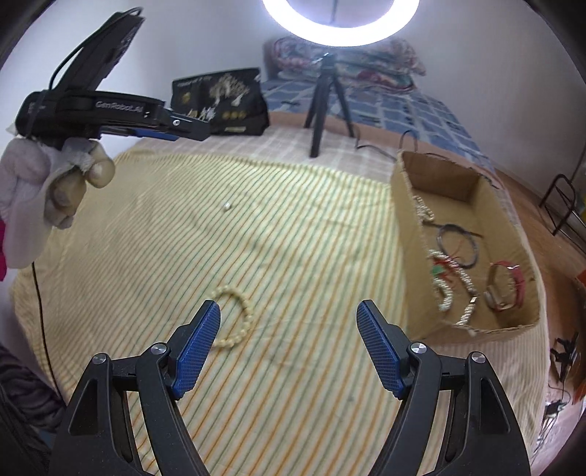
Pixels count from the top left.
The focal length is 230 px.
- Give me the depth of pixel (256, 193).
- Approx. 0.310 m.
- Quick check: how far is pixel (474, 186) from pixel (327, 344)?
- Approx. 0.346 m.
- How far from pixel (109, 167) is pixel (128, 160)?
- Approx. 0.370 m.
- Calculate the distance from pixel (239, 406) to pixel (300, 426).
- Approx. 0.053 m.
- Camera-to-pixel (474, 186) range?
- Approx. 0.273 m.
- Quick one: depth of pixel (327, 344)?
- Approx. 0.183 m.
